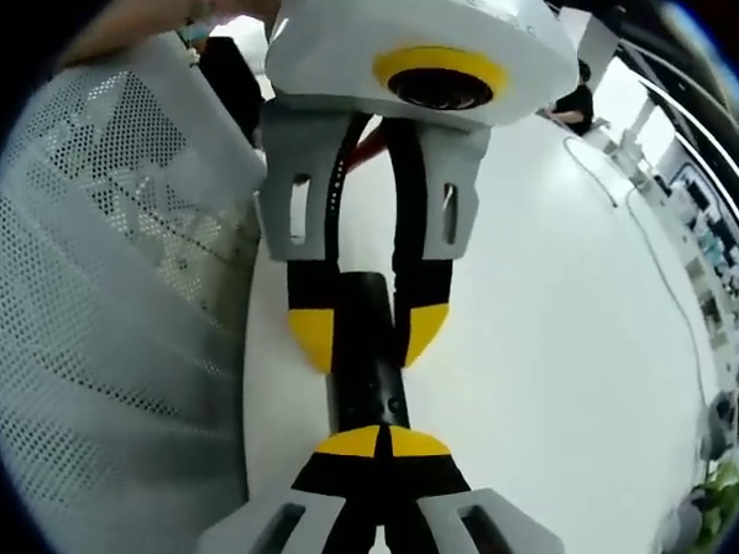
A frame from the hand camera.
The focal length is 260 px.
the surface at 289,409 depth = 13 centimeters
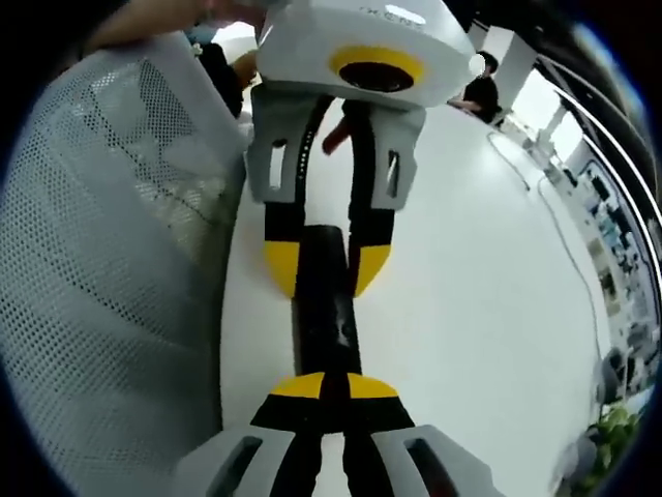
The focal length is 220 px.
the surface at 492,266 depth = 21 centimeters
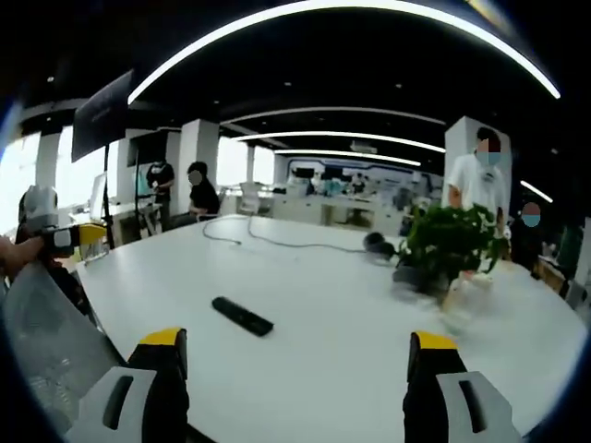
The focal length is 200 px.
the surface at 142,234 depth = 177 centimeters
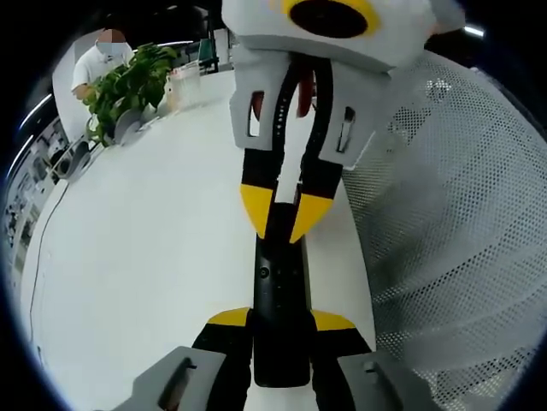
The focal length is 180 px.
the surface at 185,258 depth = 15 centimeters
